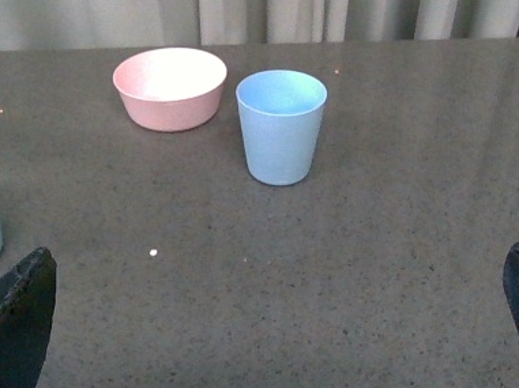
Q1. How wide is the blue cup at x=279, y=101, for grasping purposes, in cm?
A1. It's about 6.6 cm across.

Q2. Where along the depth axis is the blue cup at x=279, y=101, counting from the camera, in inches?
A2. Estimated at 20.0 in.

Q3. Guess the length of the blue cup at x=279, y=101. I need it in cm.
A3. Roughly 10.5 cm at its longest.

